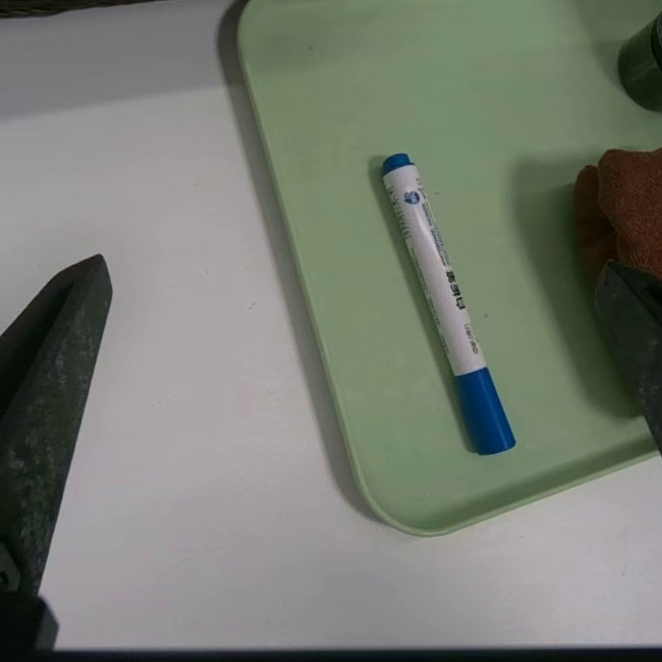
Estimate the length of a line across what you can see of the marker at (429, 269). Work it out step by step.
Physical span ~ 14.4 cm
Edge pixels: (389, 157), (497, 454)
Span in the image = sqrt((497 - 389)**2 + (454 - 157)**2) = 316 px
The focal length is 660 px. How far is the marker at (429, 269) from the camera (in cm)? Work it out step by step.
Depth = focal length * physical span / span in the image = 660 * 14.4 / 316 = 30.1 cm
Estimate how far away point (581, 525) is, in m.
0.312
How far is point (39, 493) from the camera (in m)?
0.089
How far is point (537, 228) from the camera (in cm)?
33.4
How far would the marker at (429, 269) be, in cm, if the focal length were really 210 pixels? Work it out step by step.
Depth = focal length * physical span / span in the image = 210 * 14.4 / 316 = 9.6 cm
